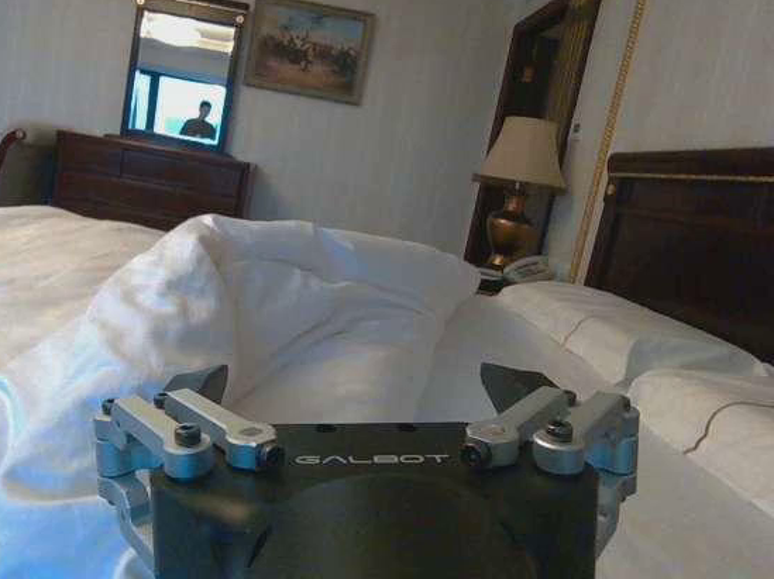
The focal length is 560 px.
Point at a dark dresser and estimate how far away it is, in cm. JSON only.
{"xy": [112, 178], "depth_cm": 334.8}
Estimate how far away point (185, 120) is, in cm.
375.0
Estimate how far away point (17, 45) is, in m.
3.67
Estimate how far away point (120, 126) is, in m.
3.75
